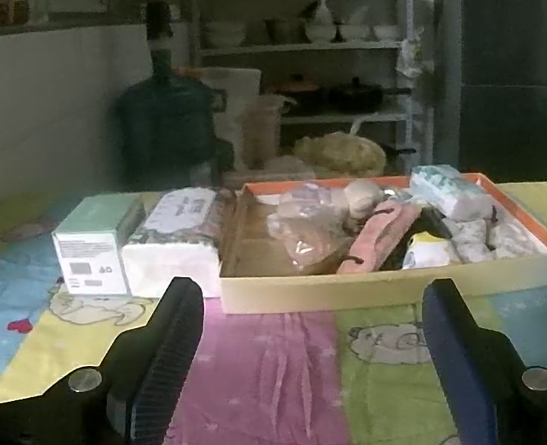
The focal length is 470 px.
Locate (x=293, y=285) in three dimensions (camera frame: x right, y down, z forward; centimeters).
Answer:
(1.5, 4.8, 35.8)

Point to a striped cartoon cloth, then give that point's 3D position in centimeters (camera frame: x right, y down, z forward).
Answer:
[297, 443], at (1.1, 12.9, 24.9)

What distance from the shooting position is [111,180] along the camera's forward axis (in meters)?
1.144

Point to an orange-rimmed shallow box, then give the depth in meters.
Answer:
(403, 288), 0.356 meters

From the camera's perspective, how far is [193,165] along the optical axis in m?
1.206

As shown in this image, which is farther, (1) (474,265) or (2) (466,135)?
(2) (466,135)

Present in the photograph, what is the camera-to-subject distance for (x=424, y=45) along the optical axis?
221.0 centimetres

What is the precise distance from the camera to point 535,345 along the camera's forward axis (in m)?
0.294

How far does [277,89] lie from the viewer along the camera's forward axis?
2.166 m

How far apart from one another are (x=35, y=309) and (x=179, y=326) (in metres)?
0.348

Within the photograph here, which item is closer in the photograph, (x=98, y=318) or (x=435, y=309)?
(x=435, y=309)

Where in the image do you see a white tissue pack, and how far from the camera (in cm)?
(175,238), 38.2 cm

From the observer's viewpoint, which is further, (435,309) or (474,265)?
(474,265)

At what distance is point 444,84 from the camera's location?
6.920 ft

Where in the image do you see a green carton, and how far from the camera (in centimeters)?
(95, 242), 38.5 centimeters

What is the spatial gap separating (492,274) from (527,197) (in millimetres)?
265

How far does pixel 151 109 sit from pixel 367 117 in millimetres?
1264

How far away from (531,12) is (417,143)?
2.958 ft

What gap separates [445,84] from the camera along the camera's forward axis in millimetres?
2082

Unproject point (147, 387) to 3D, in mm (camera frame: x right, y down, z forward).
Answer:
(-25, 32, 84)

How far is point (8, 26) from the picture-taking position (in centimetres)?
65.3
